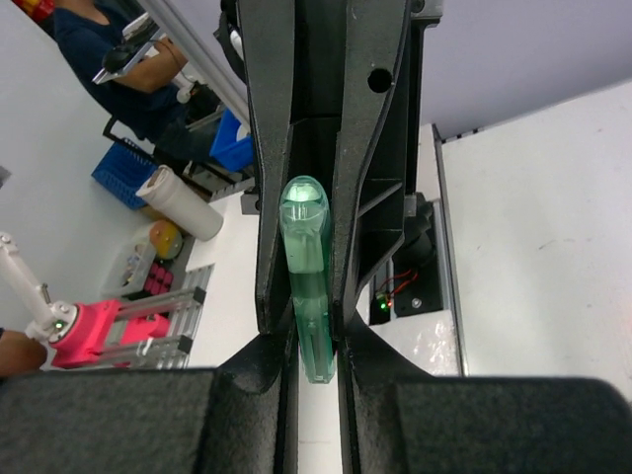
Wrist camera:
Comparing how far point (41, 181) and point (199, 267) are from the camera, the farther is point (41, 181).
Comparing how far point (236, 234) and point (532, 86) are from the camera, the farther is point (236, 234).
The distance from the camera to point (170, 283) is 2.38 m.
